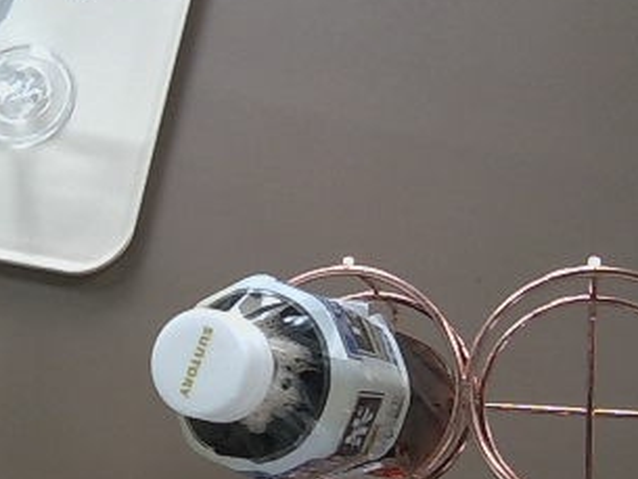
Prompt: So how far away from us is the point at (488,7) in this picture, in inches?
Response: 25.3

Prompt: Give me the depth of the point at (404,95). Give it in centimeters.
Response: 62.2

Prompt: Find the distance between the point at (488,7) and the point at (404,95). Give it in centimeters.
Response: 8.1

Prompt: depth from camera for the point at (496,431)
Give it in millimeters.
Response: 550

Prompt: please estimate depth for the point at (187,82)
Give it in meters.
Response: 0.625

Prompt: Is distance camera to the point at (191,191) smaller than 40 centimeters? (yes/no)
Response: no

